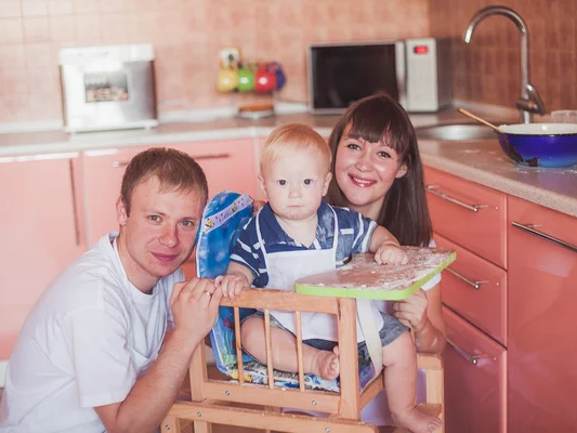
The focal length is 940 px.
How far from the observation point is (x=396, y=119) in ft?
7.30

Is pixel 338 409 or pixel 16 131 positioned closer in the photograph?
pixel 338 409

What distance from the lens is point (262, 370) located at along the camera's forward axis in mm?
1806

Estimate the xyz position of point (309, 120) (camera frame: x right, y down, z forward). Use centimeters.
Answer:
(9, -40, 390)

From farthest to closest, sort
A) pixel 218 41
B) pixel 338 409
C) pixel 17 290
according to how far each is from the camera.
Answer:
pixel 218 41 > pixel 17 290 > pixel 338 409

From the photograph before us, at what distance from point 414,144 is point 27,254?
1.87 metres

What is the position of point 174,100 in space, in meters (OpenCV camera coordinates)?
(-0.51, -0.52, 4.21)

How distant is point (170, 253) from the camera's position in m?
1.91

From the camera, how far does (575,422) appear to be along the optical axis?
6.92 feet

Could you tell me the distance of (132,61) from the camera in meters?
3.77

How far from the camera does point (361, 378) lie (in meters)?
1.75

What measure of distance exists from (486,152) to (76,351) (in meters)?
1.48

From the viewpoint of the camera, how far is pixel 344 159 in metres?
2.24

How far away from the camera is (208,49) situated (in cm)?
421

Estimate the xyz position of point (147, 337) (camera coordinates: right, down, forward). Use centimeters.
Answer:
(-30, 26, 201)

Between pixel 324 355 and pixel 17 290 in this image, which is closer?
pixel 324 355

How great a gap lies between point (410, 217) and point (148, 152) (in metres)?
0.67

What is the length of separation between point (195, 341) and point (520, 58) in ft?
6.86

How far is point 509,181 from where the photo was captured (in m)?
2.29

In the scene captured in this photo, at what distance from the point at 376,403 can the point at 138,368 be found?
555 mm

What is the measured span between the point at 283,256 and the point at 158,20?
252cm

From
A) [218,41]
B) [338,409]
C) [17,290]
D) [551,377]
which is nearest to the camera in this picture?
[338,409]

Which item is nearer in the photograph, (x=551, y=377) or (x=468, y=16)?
(x=551, y=377)
